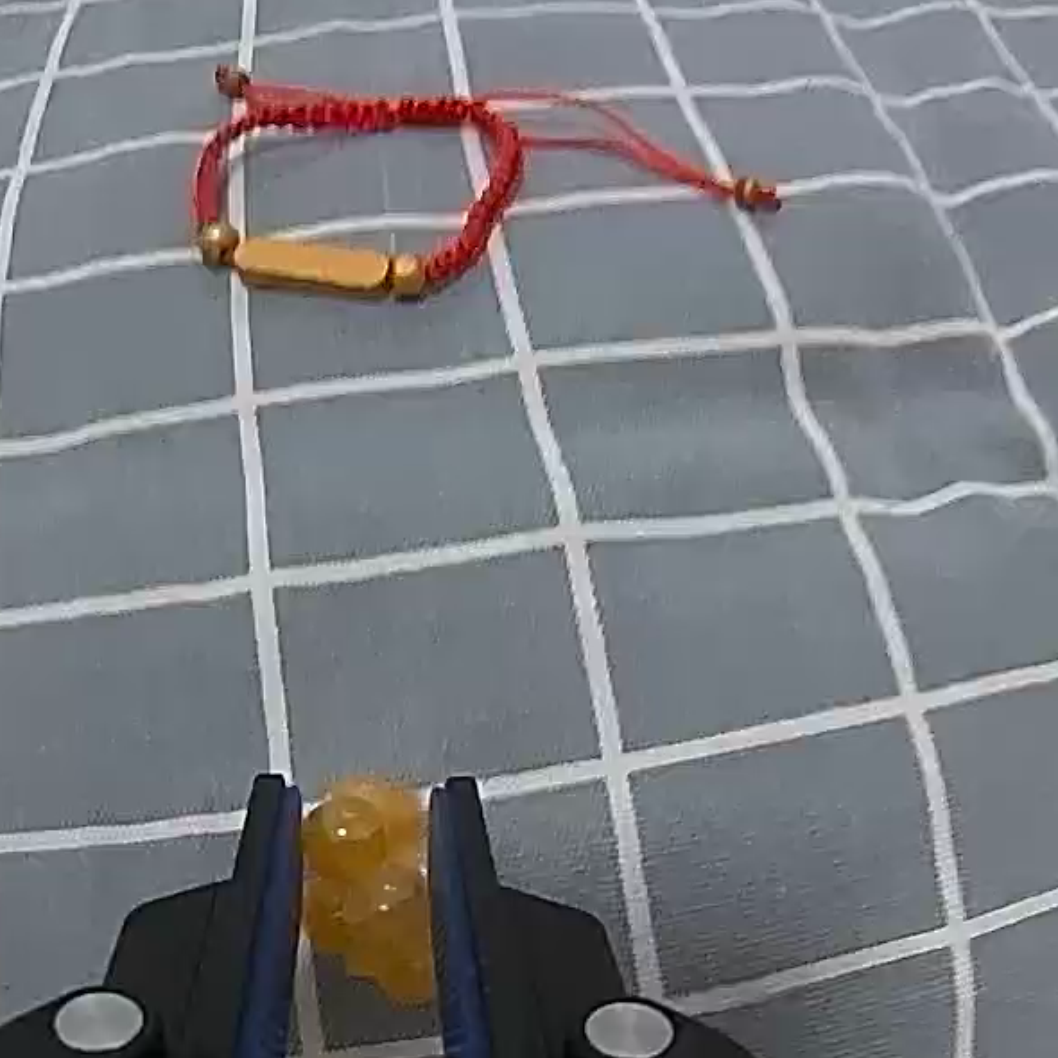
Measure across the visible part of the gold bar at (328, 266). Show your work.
True span ≈ 3.0 cm
Endpoints: (232, 257), (389, 273)
Span in the image = √((389 - 232)² + (273 - 257)²) = 158 px
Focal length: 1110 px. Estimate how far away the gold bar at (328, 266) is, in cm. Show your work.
Distance = focal length × true span / span in the image = 1110 × 3.0 / 158 = 21.1 cm
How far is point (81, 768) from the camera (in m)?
0.16
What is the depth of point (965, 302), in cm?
19.6
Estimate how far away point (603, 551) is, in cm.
17.5
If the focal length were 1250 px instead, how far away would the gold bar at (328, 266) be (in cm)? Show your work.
Distance = focal length × true span / span in the image = 1250 × 3.0 / 158 = 23.7 cm
